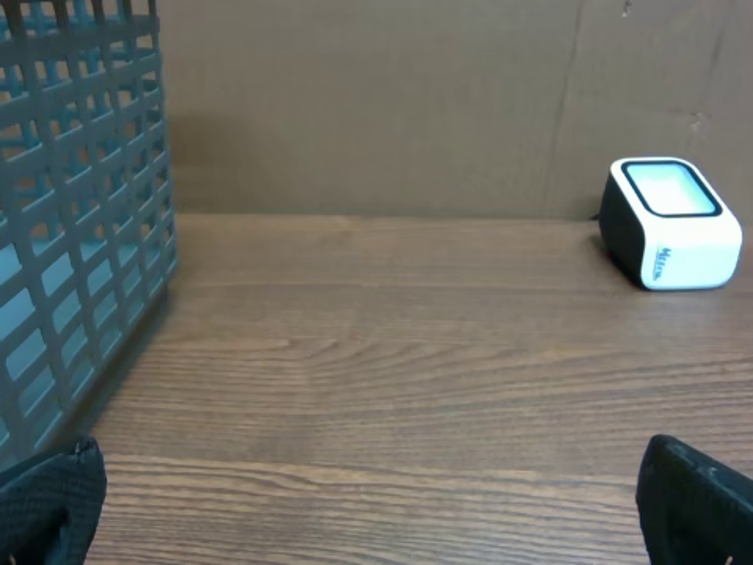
Q: How far is the fingertip position from the basket at pixel (18, 242)?
A) 44.6 cm B) 97.6 cm C) 20.4 cm D) 9.3 cm
A: C) 20.4 cm
